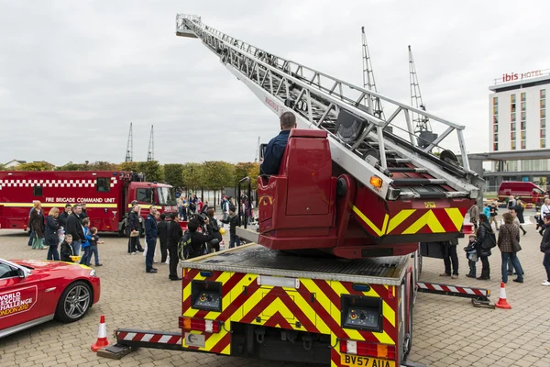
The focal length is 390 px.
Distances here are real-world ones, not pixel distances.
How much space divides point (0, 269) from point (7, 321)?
0.74 meters

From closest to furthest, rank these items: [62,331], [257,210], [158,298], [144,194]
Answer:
1. [257,210]
2. [62,331]
3. [158,298]
4. [144,194]

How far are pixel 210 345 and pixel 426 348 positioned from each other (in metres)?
3.19

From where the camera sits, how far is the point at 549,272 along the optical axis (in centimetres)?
915

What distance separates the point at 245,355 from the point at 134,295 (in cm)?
461

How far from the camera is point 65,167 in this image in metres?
58.9

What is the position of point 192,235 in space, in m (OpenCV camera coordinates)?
(-1.78, 1.11, 8.44)

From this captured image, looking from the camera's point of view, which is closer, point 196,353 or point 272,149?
point 272,149

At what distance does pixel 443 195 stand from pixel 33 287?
5.78m

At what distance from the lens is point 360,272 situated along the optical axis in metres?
4.24

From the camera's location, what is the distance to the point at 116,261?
12.2m

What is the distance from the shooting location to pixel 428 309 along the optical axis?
24.7 feet

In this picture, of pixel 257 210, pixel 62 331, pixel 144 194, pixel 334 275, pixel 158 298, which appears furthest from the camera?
pixel 144 194

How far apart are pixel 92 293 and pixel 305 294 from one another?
4.54m

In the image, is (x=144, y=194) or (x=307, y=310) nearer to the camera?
(x=307, y=310)

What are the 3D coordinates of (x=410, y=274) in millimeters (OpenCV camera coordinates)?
(1921, 1296, 5574)

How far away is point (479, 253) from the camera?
9.76m

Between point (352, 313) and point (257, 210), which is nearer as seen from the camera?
point (352, 313)

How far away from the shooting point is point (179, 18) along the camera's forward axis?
2645cm

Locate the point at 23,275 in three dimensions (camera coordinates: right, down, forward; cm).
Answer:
(-369, 135, 575)

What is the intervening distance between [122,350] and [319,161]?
365cm

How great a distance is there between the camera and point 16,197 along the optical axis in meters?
17.8

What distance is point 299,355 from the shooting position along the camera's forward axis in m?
4.24
